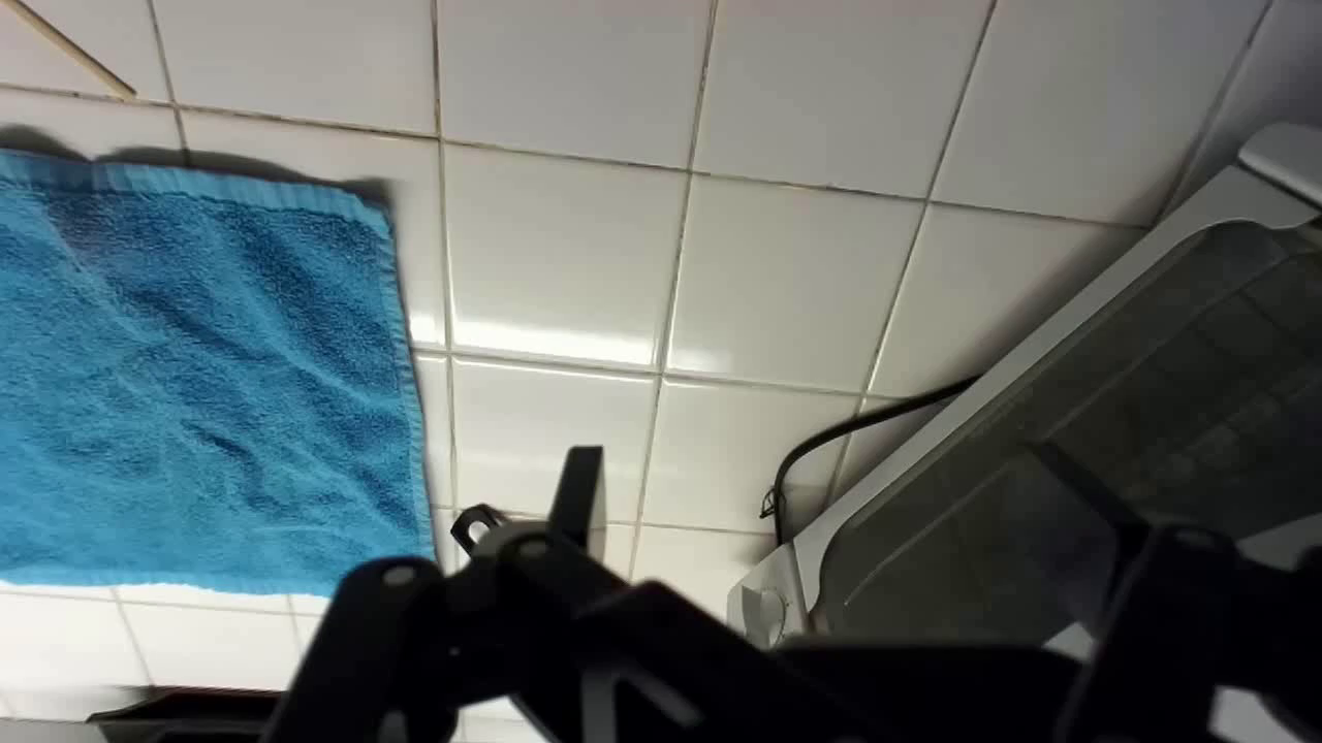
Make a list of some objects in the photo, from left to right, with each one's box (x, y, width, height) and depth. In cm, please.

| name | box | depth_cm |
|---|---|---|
| blue towel | [0, 150, 432, 444] | 40.0 |
| black power cord | [759, 377, 219, 168] | 45.7 |

